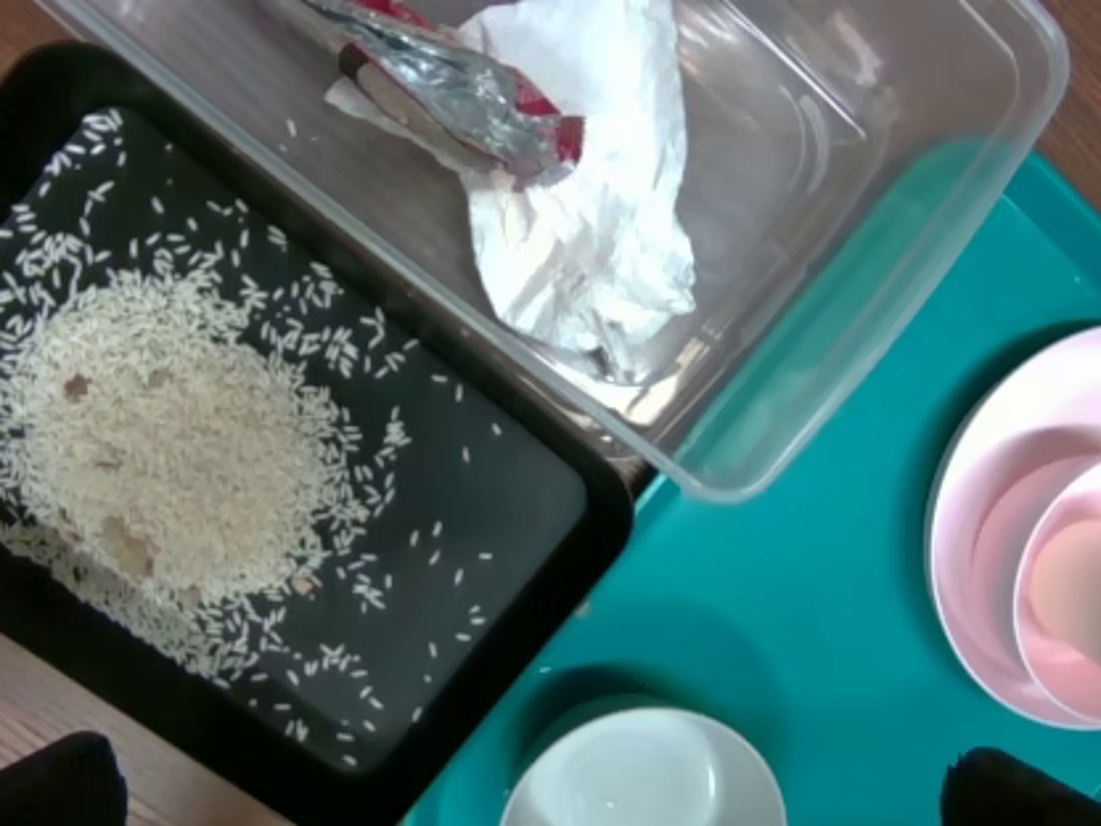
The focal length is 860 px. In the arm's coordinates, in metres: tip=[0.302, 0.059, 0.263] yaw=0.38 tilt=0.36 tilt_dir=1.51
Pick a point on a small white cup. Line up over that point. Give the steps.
Small white cup: at (644, 824)
Spot straight below the gripper: (431, 477)
Offset right in the image ≈ 0.096 m
Offset up in the image ≈ -0.160 m
Image right, in the arm's axes = (cos(yaw), sin(yaw)) = (cos(0.38), sin(0.38)) = (0.929, 0.371)
Image up, in the arm's axes = (-sin(yaw), cos(yaw)) = (-0.371, 0.929)
Move = offset right × image right + offset up × image up = 0.096 × (0.929, 0.371) + (-0.160) × (-0.371, 0.929) = (0.149, -0.113) m
New position = tip + move = (0.302, 0.059) + (0.149, -0.113) = (0.451, -0.054) m
Length of the move = √(0.149² + (-0.113)²) = 0.187 m
Lined up to begin with (within 0.02 m)? 0.187 ≥ 0.02, so no
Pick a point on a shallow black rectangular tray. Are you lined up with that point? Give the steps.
Shallow black rectangular tray: at (72, 80)
Spot straight below the gripper: (431, 477)
Offset right in the image ≈ -0.132 m
Offset up in the image ≈ 0.149 m
Image right, in the arm's axes = (cos(yaw), sin(yaw)) = (cos(0.38), sin(0.38)) = (0.929, 0.371)
Image up, in the arm's axes = (-sin(yaw), cos(yaw)) = (-0.371, 0.929)
Move = offset right × image right + offset up × image up = -0.132 × (0.929, 0.371) + 0.149 × (-0.371, 0.929) = (-0.178, 0.089) m
New position = tip + move = (0.302, 0.059) + (-0.178, 0.089) = (0.124, 0.148) m
Length of the move = √((-0.178)² + 0.089²) = 0.199 m
Lined up (within 0.02 m)? 0.199 ≥ 0.02, so no
